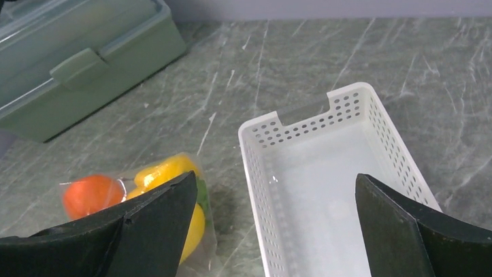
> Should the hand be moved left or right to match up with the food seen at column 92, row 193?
That's left.
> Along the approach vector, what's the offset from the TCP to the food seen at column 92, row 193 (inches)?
Around 5.0 inches forward.
